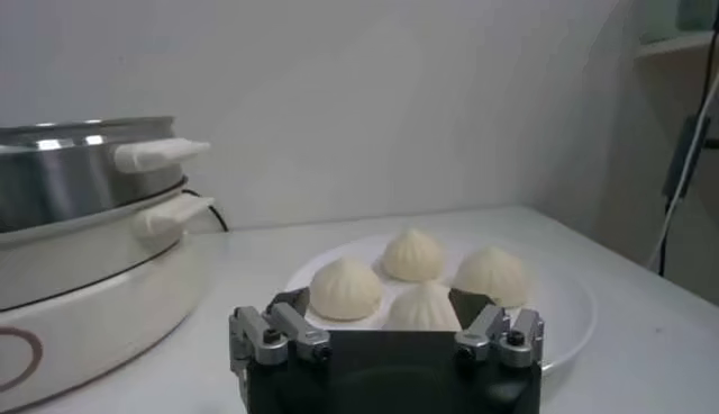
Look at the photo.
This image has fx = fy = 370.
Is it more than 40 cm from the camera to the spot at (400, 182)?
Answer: yes
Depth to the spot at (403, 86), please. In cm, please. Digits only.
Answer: 66.5
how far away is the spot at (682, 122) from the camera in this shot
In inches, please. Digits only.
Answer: 28.7
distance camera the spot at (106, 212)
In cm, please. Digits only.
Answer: 29.4
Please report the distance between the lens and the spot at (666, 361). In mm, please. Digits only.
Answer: 300
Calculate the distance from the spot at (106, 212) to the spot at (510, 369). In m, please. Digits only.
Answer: 0.311
